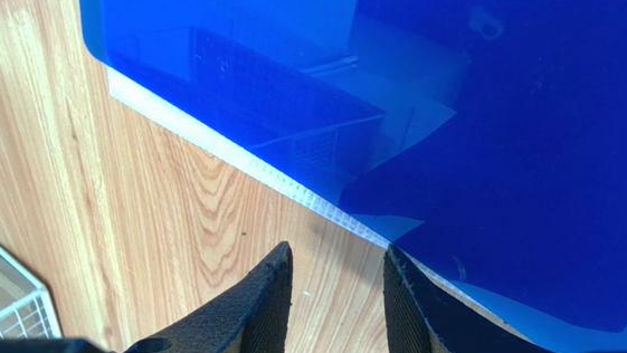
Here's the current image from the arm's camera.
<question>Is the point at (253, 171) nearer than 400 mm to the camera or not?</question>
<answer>yes</answer>
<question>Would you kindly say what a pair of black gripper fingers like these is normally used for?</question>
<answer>They are normally used for grasping and picking up objects.</answer>
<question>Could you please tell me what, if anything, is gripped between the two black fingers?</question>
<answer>Nothing is gripped between the two black fingers.</answer>
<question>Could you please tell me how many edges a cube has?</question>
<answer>Twelve edges.</answer>
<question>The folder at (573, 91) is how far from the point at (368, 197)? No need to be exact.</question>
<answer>approximately 63 mm</answer>
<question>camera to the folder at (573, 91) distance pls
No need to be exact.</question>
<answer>approximately 97 mm</answer>
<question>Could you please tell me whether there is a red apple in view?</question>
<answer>No, there is no red apple in view.</answer>
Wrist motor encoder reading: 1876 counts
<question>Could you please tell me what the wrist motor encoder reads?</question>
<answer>The wrist motor encoder reads 1876 counts.</answer>
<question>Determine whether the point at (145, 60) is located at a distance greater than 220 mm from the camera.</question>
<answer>no</answer>
